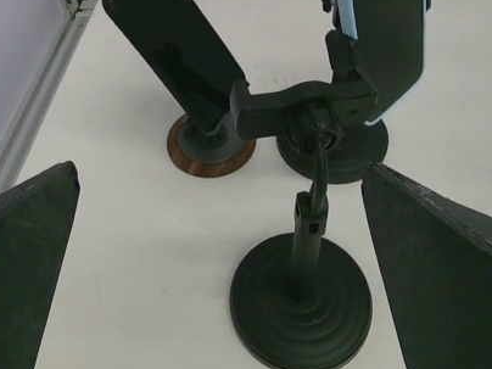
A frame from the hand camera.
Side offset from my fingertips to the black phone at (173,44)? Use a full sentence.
Laterally, the black phone at (173,44) lies away from the gripper tips by 42mm to the left.
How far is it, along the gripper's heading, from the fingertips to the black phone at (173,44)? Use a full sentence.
Moving straight along its axis, the tool tip reaches the level of the black phone at (173,44) after 224mm.
